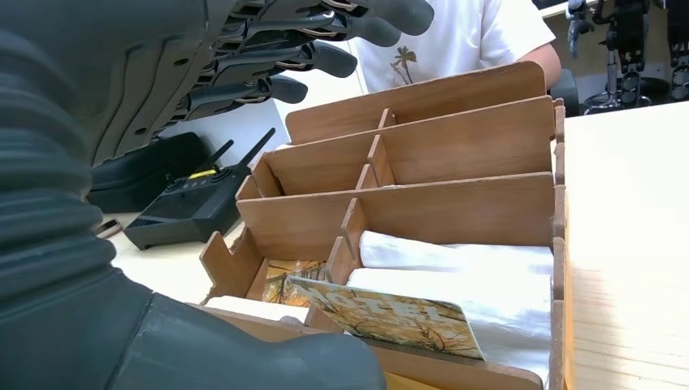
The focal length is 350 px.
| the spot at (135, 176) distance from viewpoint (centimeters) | 69.1 |
